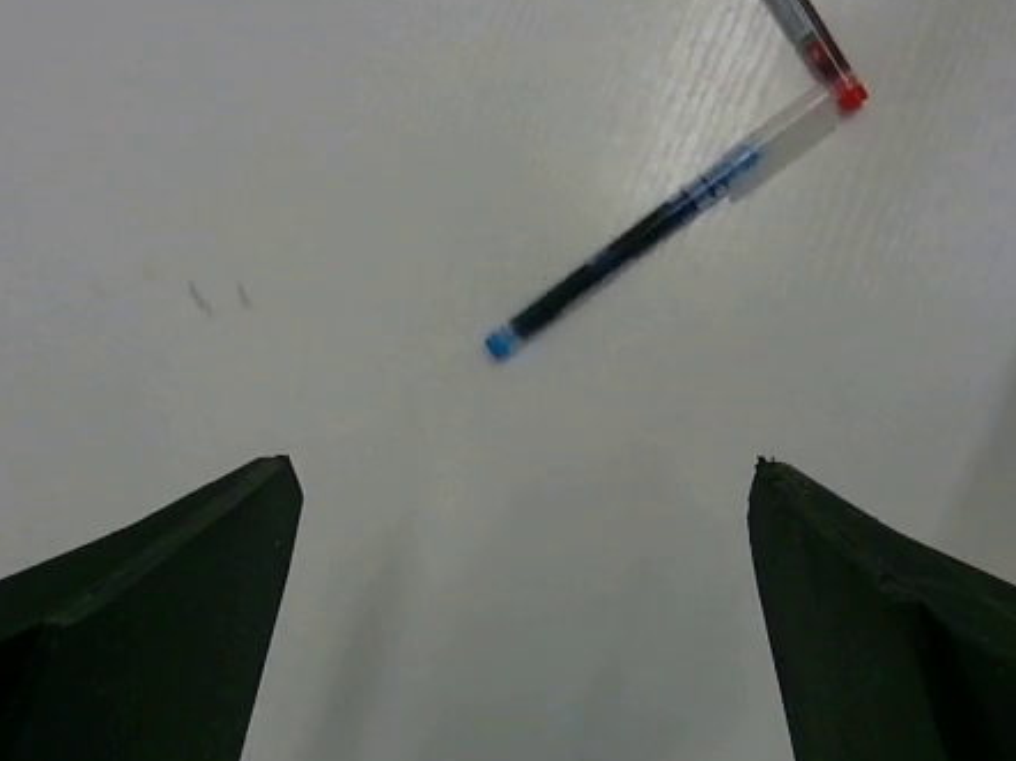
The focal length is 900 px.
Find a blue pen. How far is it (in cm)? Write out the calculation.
Pixel: (810, 118)
Opposite edges: (491, 357), (833, 100)
Size in pixels = √((833 − 491)² + (357 − 100)²) = 428 px
Actual size ≈ 14.4 cm
Depth = focal length × actual size ÷ size in pixels = 900 × 14.4 ÷ 428 = 30.3 cm
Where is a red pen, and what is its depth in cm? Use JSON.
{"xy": [789, 3], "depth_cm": 30.0}
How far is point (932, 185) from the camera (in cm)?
30.1
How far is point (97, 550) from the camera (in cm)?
10.4
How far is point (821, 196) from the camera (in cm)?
30.4
